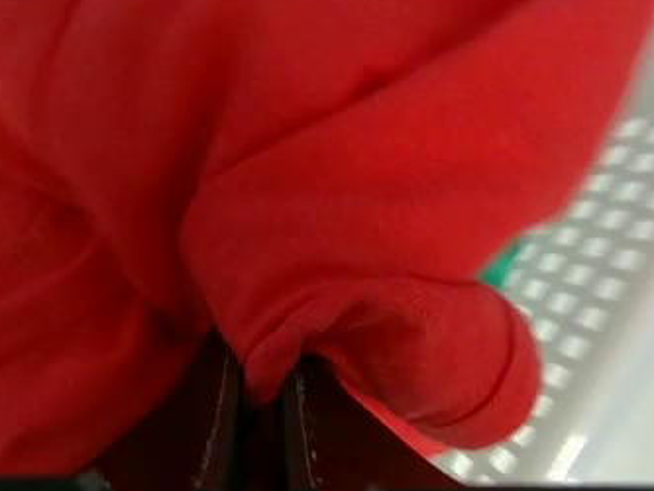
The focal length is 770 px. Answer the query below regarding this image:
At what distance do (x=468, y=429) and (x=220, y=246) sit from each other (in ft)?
0.176

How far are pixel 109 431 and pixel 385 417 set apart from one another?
0.048 metres

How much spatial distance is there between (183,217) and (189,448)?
54mm

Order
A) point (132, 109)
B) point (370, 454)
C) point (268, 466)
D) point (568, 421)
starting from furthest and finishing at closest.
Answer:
point (568, 421) → point (132, 109) → point (268, 466) → point (370, 454)

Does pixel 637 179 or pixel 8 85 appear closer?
pixel 8 85

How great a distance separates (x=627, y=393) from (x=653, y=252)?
0.140 feet

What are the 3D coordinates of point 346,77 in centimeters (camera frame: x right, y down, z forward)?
(0.3, -2.7, 12.7)

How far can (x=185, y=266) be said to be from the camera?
128 millimetres

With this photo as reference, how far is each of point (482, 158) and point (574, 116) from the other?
0.021 meters

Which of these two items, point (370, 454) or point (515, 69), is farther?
point (515, 69)

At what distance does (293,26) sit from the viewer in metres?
0.126

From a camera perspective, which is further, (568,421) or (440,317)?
(568,421)

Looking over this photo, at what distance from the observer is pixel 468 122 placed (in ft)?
0.425

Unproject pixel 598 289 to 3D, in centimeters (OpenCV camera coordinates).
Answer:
(8.4, 1.4, 24.4)

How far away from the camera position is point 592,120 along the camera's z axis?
141mm

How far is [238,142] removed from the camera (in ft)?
0.414

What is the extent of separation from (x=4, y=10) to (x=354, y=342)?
84 mm

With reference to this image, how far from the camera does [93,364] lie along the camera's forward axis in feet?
0.421

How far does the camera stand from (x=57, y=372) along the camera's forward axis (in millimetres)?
128

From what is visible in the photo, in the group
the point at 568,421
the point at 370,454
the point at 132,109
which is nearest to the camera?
the point at 370,454

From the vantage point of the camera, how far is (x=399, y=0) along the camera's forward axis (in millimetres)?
131

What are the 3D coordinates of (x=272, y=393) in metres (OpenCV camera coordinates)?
(-0.008, 0.021, 0.110)

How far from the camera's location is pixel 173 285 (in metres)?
0.132
